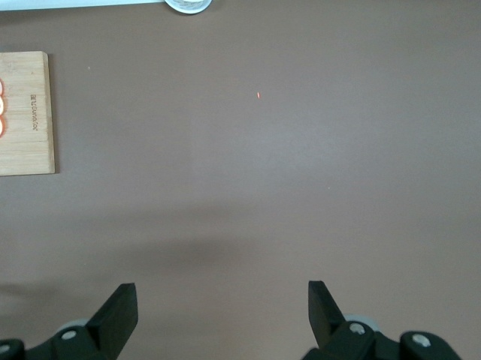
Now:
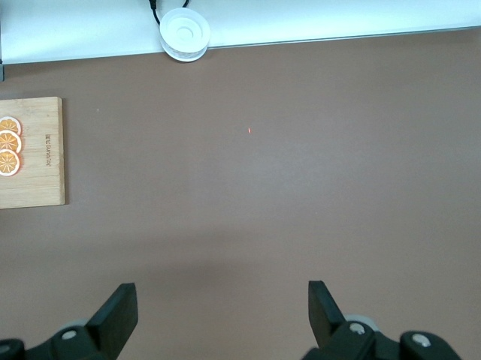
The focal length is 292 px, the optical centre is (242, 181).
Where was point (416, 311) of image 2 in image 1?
[430, 293]
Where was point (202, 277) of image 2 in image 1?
[204, 253]
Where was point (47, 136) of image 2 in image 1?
[33, 97]
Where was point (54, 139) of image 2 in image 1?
[40, 100]
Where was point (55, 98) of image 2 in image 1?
[40, 53]
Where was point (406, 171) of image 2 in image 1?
[429, 144]
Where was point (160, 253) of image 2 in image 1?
[159, 227]
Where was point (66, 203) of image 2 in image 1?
[56, 172]
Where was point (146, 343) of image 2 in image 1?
[144, 321]
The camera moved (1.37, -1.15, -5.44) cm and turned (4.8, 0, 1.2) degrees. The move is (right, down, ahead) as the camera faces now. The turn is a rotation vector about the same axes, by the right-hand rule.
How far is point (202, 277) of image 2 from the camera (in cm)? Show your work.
Same point in image 1: (204, 253)
Lens distortion: small
Without the rotation = (204, 253) rotated by (-4.8, 0, -1.2) degrees = (205, 280)
Shift in x = 205 - 202 = 3 px, too small to triangulate
Depth by eye: about 62.3 cm
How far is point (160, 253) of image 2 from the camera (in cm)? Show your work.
Same point in image 1: (159, 227)
Lens distortion: small
Without the rotation = (159, 227) rotated by (-4.8, 0, -1.2) degrees = (159, 254)
Shift in x = 159 - 160 = -1 px, too small to triangulate
Depth by eye: about 62.6 cm
